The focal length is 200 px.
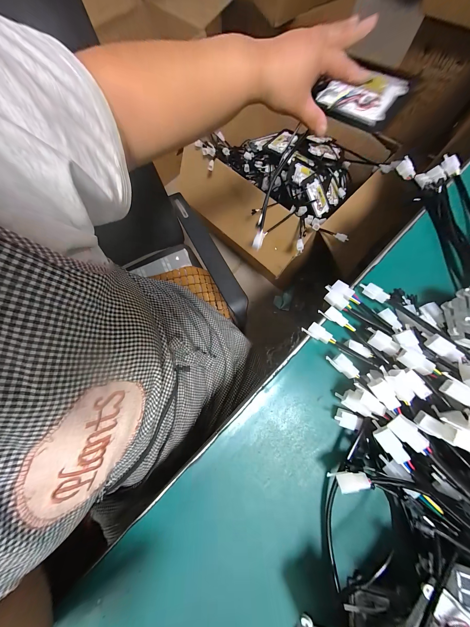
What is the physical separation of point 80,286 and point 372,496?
37.3 cm

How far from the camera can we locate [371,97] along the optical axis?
30.9 centimetres

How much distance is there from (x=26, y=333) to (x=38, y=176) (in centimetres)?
10.6

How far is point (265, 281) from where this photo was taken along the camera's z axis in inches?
45.61

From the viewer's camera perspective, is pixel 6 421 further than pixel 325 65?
No

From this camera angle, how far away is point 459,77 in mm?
1081

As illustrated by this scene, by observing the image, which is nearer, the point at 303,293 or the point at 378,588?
the point at 378,588

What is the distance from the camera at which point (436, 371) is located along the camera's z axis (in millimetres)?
216

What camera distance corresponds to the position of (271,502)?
0.759 ft

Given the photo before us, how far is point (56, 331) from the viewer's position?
0.136 meters

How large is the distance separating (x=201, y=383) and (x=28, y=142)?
330 millimetres

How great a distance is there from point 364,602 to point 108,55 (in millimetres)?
622

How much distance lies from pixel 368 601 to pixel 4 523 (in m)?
0.334

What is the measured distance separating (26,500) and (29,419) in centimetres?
7.7

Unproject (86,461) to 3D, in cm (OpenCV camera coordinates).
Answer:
(-13.5, 13.4, 18.1)

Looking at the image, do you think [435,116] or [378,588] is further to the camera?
[435,116]

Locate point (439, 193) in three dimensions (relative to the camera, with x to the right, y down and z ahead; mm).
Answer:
(325, -190, 318)

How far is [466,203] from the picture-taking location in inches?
13.09

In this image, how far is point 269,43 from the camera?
8.94 inches

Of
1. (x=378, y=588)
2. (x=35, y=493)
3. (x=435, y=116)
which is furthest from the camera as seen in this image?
(x=435, y=116)

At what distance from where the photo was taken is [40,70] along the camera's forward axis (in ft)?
0.488

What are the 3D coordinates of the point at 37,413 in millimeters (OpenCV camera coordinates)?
(-134, 68, 136)

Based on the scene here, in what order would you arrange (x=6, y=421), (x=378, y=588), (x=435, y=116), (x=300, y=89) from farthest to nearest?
(x=435, y=116) > (x=300, y=89) > (x=378, y=588) > (x=6, y=421)
